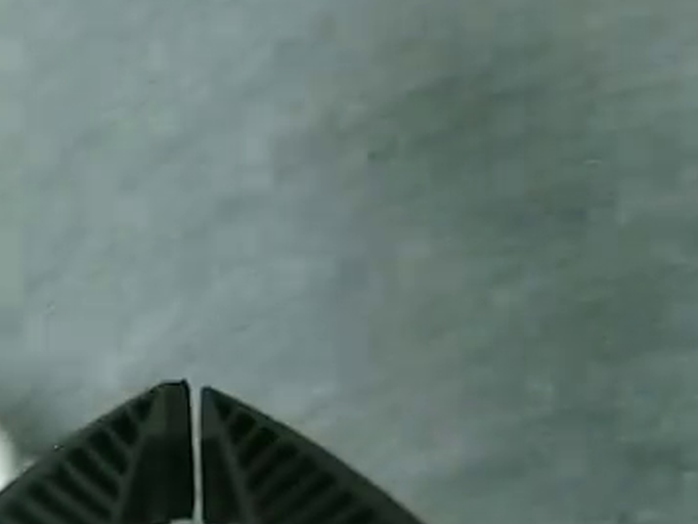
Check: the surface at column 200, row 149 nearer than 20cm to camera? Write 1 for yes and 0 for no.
0
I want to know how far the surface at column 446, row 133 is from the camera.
32.0cm.
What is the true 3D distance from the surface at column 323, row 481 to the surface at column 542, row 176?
22.2cm.
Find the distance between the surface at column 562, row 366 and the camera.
30.1cm.
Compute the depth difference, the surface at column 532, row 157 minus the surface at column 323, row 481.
20.5cm.
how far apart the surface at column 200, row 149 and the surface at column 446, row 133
9.1cm.
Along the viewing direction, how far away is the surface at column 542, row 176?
31.3cm.
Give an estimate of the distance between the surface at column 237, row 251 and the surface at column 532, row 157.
10.8cm.
